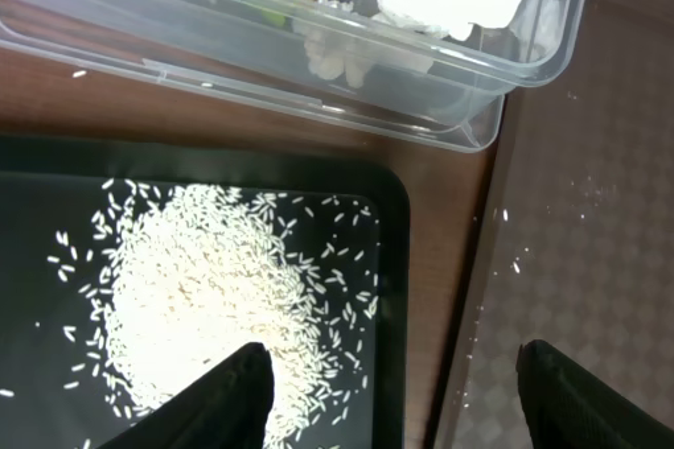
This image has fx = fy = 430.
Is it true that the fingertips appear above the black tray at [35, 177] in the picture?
No.
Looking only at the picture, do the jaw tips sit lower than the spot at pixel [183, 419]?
No.
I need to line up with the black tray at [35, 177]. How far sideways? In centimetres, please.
19 cm to the left.
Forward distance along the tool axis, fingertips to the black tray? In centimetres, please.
14 cm.
